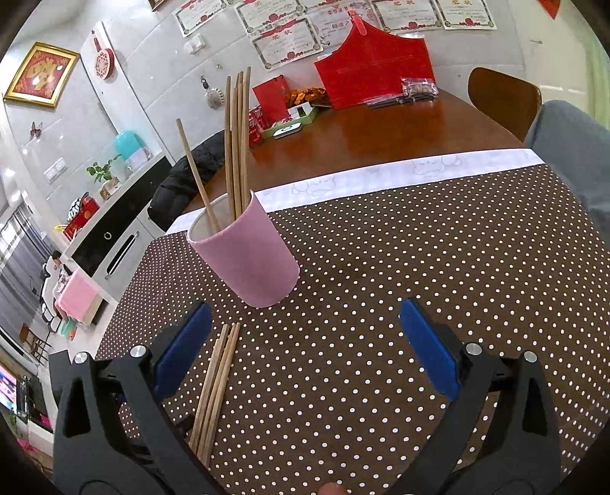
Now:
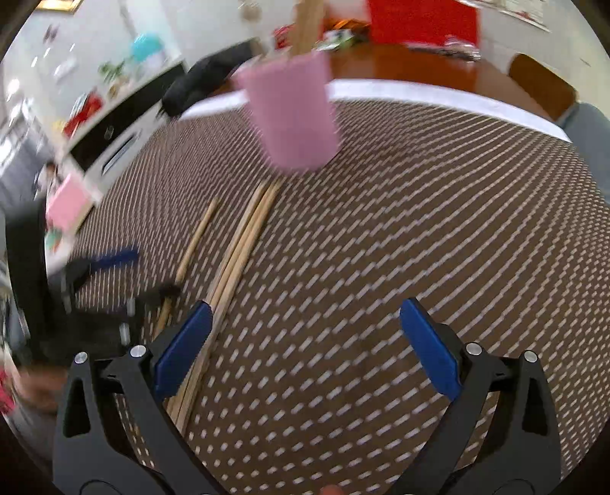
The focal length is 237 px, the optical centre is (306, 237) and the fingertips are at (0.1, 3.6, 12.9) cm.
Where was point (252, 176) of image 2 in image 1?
[225, 312]
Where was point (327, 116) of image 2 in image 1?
[280, 248]
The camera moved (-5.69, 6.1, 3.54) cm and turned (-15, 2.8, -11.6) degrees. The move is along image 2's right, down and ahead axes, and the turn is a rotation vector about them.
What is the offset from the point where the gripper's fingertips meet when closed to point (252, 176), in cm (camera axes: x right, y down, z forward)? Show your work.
Match in image 1: (225, 312)
Lens distortion: too large to triangulate
Depth by eye ≈ 22.5 cm
Right of the camera ≈ -5.3 cm
Down from the camera ≈ -6.1 cm
Offset = (right, down, depth) - fingertips = (-5.3, -6.1, 22.5) - (0.1, 3.6, 12.9) = (-5.4, -9.7, 9.6) cm
Would the fingertips close on that exact spot? no
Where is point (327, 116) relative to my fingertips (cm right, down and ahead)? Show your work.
Match in image 1: (280, 248)
Lens distortion: too large to triangulate
Depth by eye ≈ 19.9 cm
Right of the camera ≈ 1.9 cm
Down from the camera ≈ -11.3 cm
Offset = (right, down, depth) - fingertips = (1.9, -11.3, 19.9) - (0.1, 3.6, 12.9) = (1.8, -14.9, 7.0) cm
Would the fingertips close on that exact spot? no
